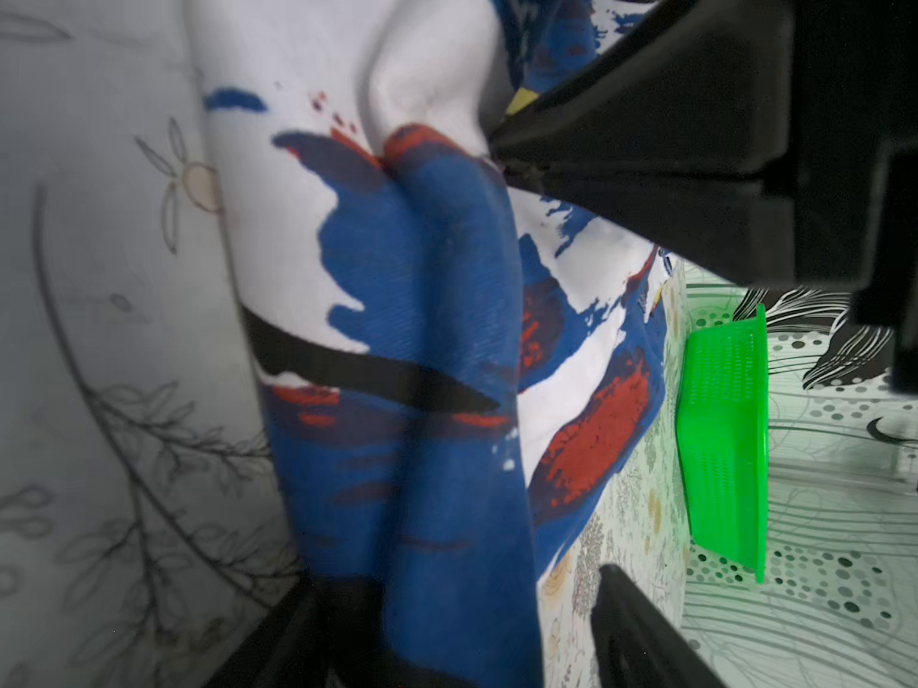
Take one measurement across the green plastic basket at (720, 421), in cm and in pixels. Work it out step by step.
Physical size: about 34.8 cm
Edge pixels: (721, 555), (723, 324)
Size in pixels = sqrt((723 - 721)^2 + (555 - 324)^2) = 231 px
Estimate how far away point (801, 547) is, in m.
0.677
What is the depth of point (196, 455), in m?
0.077
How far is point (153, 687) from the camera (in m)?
0.072
